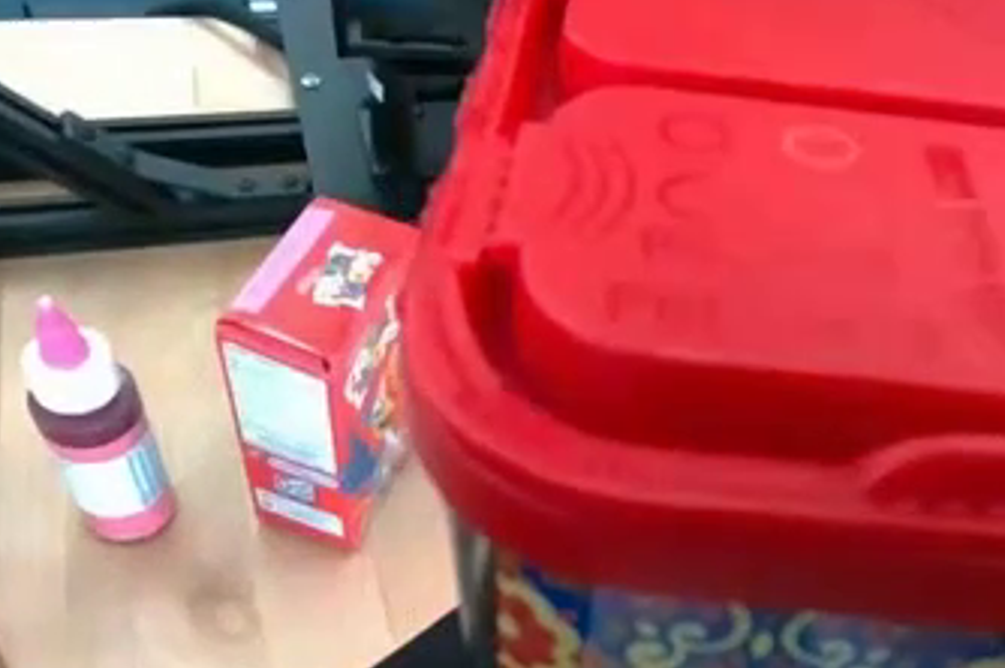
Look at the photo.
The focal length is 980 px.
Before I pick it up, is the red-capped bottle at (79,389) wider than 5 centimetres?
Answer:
no
